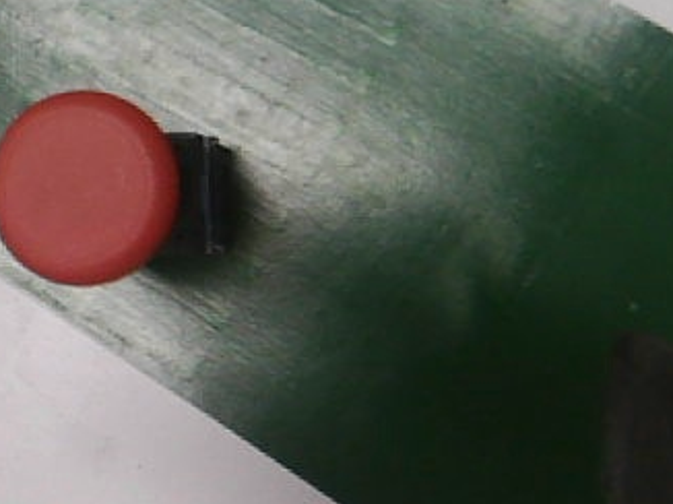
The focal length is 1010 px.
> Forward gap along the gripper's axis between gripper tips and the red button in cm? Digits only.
7.0
